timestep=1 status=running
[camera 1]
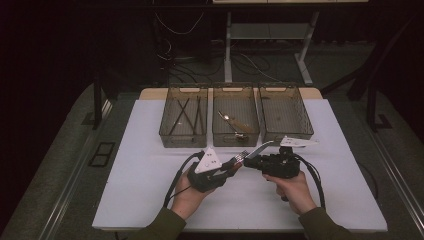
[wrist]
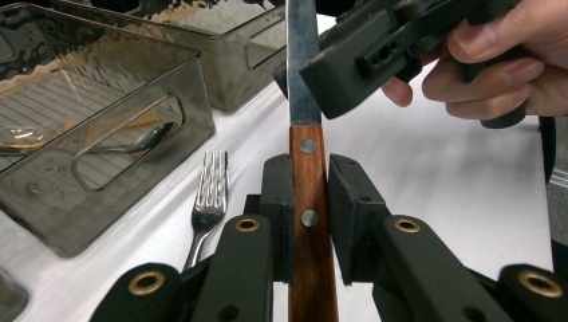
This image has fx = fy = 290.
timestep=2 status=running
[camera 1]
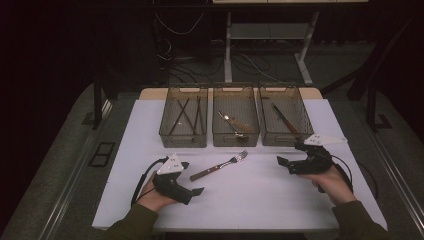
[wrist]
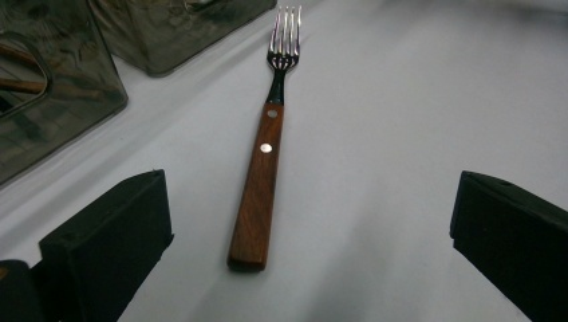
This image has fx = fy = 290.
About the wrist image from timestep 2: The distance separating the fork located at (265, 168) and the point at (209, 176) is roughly 3.1 centimetres.
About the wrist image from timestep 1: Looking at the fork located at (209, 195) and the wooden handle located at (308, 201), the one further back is the fork.
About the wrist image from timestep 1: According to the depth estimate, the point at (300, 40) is 13.3 centimetres from the camera.
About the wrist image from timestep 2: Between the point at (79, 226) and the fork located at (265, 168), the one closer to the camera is the point at (79, 226).
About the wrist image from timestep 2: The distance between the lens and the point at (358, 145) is 17.7 centimetres.
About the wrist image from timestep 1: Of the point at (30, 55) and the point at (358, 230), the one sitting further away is the point at (30, 55).
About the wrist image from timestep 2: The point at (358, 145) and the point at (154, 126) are 12.2 centimetres apart.
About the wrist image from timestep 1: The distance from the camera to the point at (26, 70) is 33.1 centimetres.
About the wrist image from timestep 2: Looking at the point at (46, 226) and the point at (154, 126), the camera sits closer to the point at (46, 226).
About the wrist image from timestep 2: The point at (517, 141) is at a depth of 19.2 centimetres.
